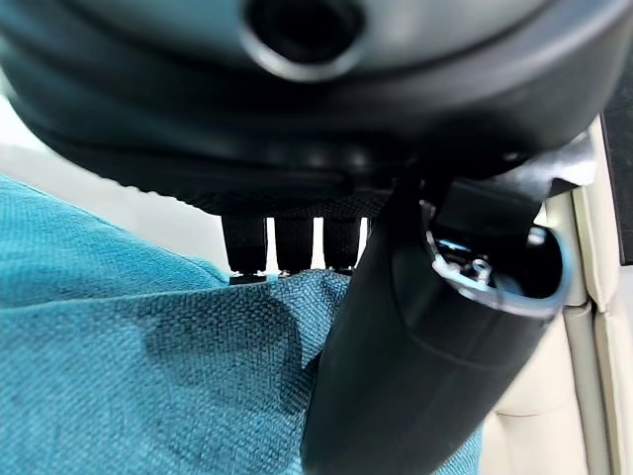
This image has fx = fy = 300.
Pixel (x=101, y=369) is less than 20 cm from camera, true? Yes
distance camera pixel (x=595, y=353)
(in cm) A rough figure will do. That's 74 cm.
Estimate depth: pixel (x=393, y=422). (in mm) Its depth is about 74 mm.
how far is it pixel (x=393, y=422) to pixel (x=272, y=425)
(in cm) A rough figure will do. Roughly 4 cm in a straight line.
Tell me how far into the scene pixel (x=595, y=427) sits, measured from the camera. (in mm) Looks like 772 mm.
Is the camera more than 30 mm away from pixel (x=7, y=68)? Yes
